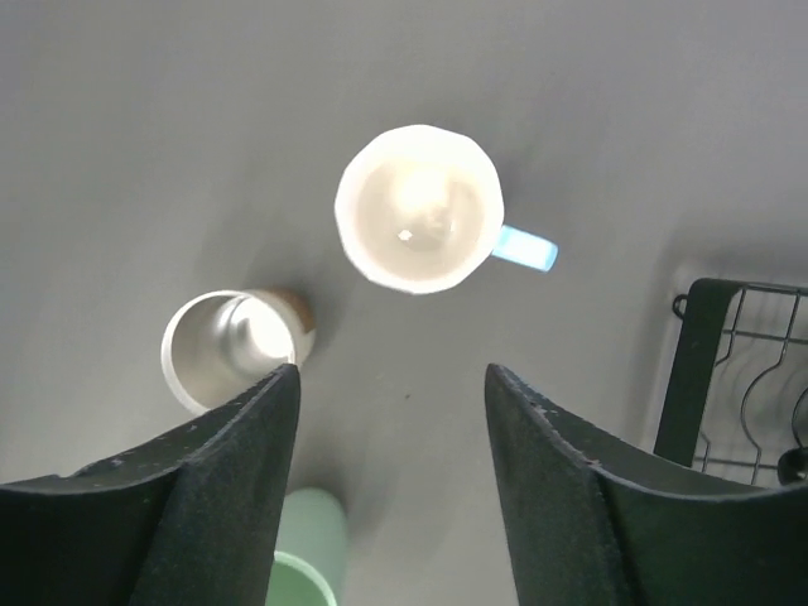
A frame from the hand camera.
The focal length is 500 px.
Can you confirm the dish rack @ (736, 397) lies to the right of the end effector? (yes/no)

yes

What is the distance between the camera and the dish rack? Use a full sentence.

The depth at the dish rack is 34.3 centimetres.

